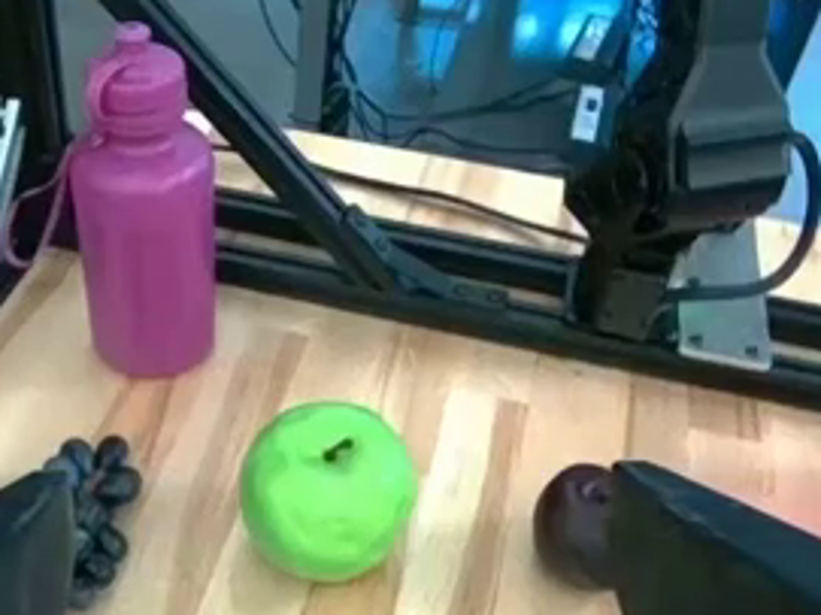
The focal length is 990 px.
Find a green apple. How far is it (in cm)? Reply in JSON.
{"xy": [328, 483], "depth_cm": 42.6}
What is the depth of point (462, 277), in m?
0.62
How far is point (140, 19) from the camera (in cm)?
50.5
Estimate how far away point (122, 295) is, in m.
0.52
